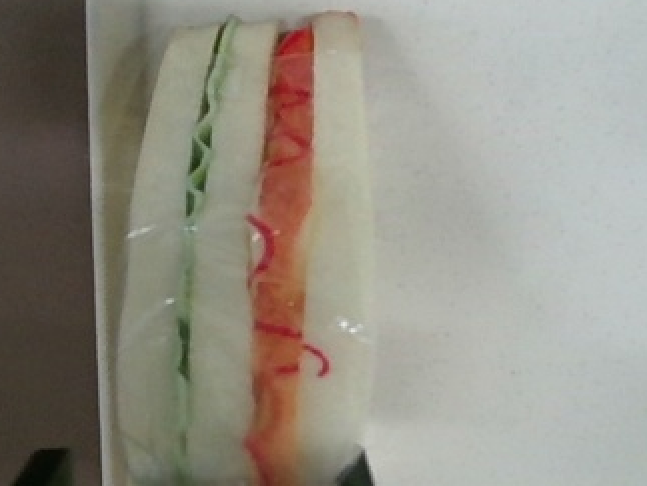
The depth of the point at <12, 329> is 22.7 centimetres.
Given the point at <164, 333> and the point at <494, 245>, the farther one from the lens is the point at <494, 245>.
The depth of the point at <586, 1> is 19.0 centimetres.
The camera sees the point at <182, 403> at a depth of 13.8 centimetres.
